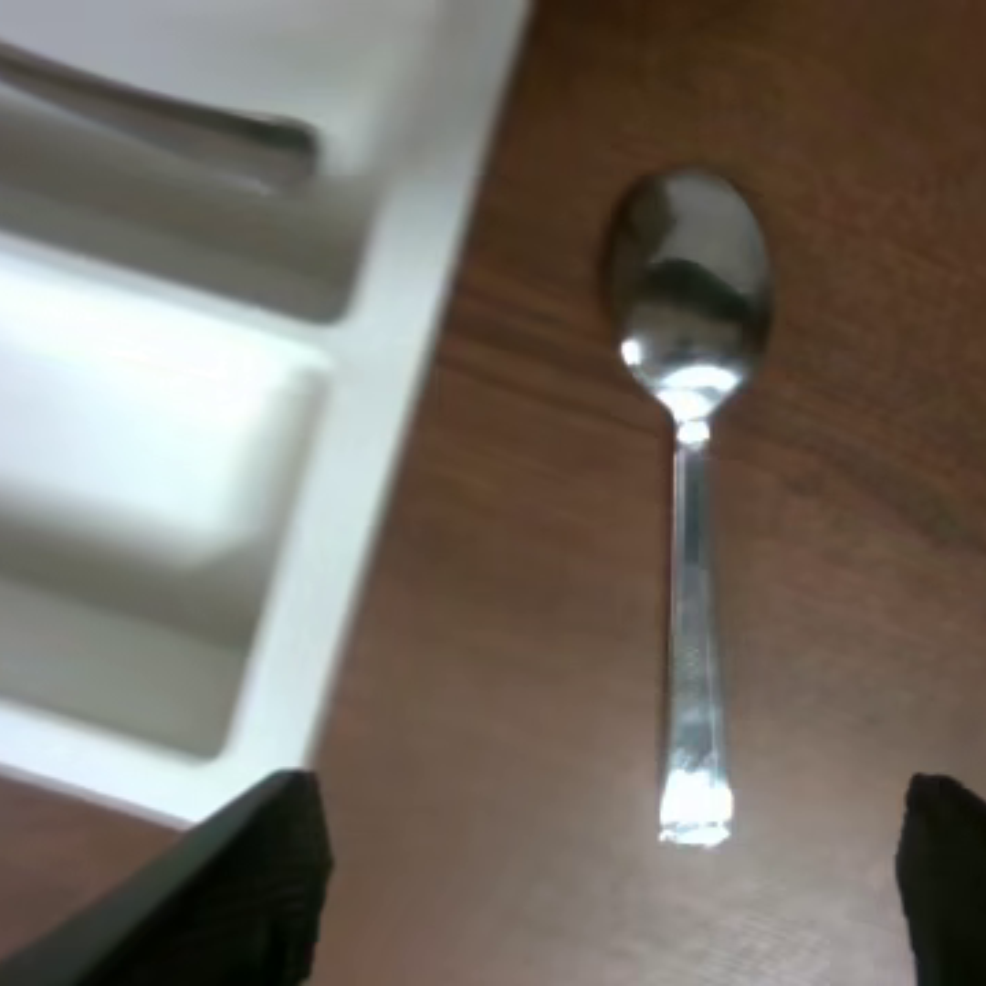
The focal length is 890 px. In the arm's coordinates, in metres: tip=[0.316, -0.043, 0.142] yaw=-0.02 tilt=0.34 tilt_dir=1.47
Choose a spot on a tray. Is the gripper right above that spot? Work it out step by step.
Tray: pixel (406, 305)
Where the gripper would land: (587, 567)
Offset right in the picture ≈ -0.040 m
Offset up in the picture ≈ 0.066 m
Picture right, in the arm's axes = (cos(yaw), sin(yaw)) = (cos(-0.02), sin(-0.02)) = (1.000, -0.020)
Picture up, in the arm's axes = (-sin(yaw), cos(yaw)) = (0.020, 1.000)
Move = offset right * picture right + offset up * picture up = -0.040 * (1.000, -0.020) + 0.066 * (0.020, 1.000) = (-0.039, 0.067) m
New position = tip + move = (0.316, -0.043) + (-0.039, 0.067) = (0.277, 0.024) m
Length of the move = sqrt((-0.039)^2 + 0.067^2) = 0.078 m
Lined up (within 0.02 m)? 0.078 >= 0.02, so no
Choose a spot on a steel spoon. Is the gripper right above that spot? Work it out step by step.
Steel spoon: pixel (686, 494)
Where the gripper would land: (587, 567)
Offset right in the picture ≈ 0.028 m
Offset up in the picture ≈ 0.021 m
Picture right, in the arm's axes = (cos(yaw), sin(yaw)) = (cos(-0.02), sin(-0.02)) = (1.000, -0.020)
Picture up, in the arm's axes = (-sin(yaw), cos(yaw)) = (0.020, 1.000)
Move = offset right * picture right + offset up * picture up = 0.028 * (1.000, -0.020) + 0.021 * (0.020, 1.000) = (0.028, 0.020) m
New position = tip + move = (0.316, -0.043) + (0.028, 0.020) = (0.344, -0.023) m
Length of the move = sqrt(0.028^2 + 0.020^2) = 0.034 m
Lined up (within 0.02 m)? 0.034 >= 0.02, so no
